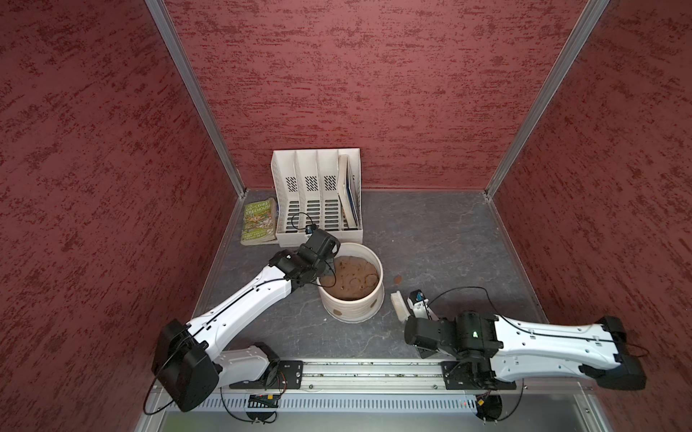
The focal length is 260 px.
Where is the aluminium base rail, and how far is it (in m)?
(318, 377), 0.764 m
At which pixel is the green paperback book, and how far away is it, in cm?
(258, 227), 104.8 cm
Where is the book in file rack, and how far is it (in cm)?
(348, 184), 90.6 cm
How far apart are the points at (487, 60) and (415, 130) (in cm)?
31.6
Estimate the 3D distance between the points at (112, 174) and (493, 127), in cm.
120.6
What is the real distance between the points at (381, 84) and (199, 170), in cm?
71.4
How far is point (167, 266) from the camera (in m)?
0.781
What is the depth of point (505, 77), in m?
0.872
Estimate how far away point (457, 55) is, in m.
0.813
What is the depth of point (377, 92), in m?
0.901
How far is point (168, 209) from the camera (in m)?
0.789
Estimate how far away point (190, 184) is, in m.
0.889
